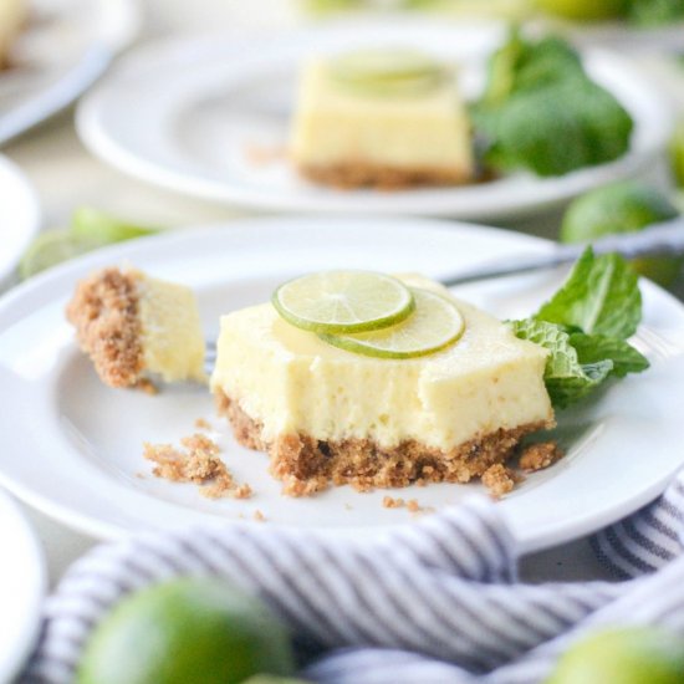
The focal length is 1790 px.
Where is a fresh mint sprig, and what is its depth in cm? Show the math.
Pixel: (587, 327)
Edge pixels: (557, 407), (614, 254)
Size in pixels = sqrt((614 - 557)^2 + (407 - 254)^2) = 163 px
True size ≈ 4.0 cm
Distance from the camera = focal length * true size / size in pixels = 1790 * 4.0 / 163 = 43.9 cm
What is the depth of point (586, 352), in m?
0.431
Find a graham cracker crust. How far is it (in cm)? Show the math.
Pixel: (369, 457)
Edge pixels: (235, 437), (549, 427)
Size in pixels = sqrt((549 - 235)^2 + (437 - 427)^2) = 314 px
True size ≈ 7.3 cm
Distance from the camera = focal length * true size / size in pixels = 1790 * 7.3 / 314 = 41.6 cm
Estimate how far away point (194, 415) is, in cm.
44.4
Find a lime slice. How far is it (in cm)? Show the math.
Pixel: (409, 332)
Edge pixels: (328, 343), (462, 316)
Size in pixels = sqrt((462 - 328)^2 + (343 - 316)^2) = 137 px
True size ≈ 3.2 cm
Distance from the camera = focal length * true size / size in pixels = 1790 * 3.2 / 137 = 41.8 cm
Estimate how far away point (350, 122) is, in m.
0.612
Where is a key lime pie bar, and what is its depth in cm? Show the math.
Pixel: (377, 383)
Edge pixels: (215, 371), (549, 398)
Size in pixels = sqrt((549 - 215)^2 + (398 - 371)^2) = 335 px
True size ≈ 7.8 cm
Distance from the camera = focal length * true size / size in pixels = 1790 * 7.8 / 335 = 41.7 cm
